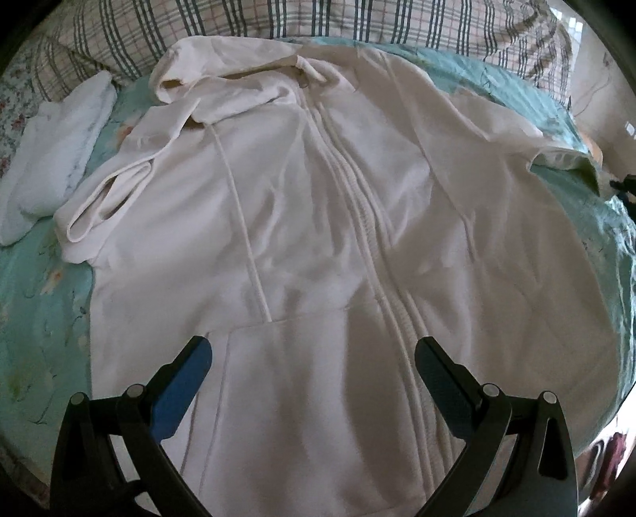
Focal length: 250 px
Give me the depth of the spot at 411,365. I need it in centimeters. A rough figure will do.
15
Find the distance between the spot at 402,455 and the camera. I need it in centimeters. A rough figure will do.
12
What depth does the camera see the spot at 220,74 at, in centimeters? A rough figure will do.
30
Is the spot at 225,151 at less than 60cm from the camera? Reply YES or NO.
YES
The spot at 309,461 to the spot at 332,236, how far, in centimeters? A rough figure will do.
17
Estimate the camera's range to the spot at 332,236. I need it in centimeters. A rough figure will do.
20
